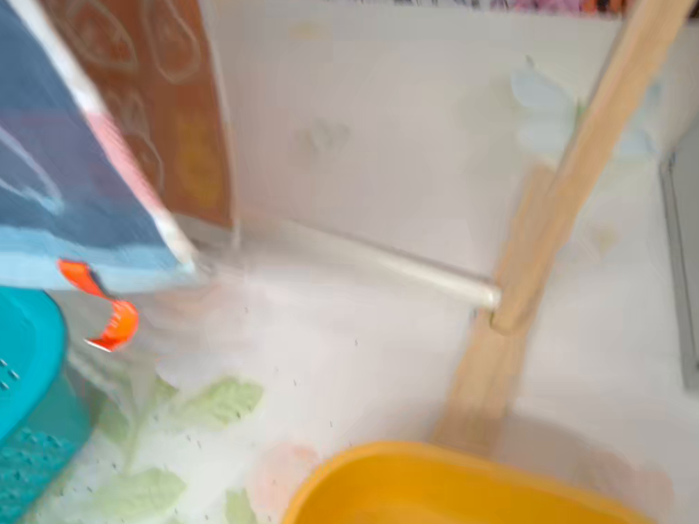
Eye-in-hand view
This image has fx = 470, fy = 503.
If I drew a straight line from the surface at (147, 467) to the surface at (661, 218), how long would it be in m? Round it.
0.36 m
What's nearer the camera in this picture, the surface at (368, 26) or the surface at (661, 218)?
the surface at (661, 218)
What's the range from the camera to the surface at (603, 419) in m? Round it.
0.27 m
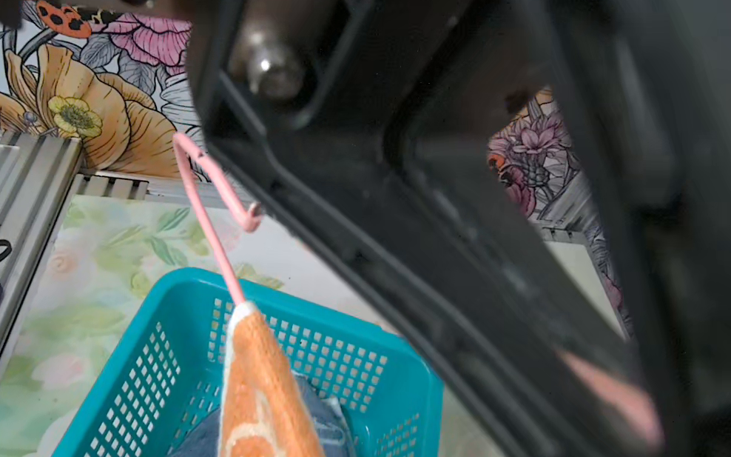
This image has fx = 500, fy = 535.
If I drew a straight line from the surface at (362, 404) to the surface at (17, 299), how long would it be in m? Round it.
0.36 m
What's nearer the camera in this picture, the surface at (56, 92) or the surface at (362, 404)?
the surface at (362, 404)
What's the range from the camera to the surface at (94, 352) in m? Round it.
0.48 m
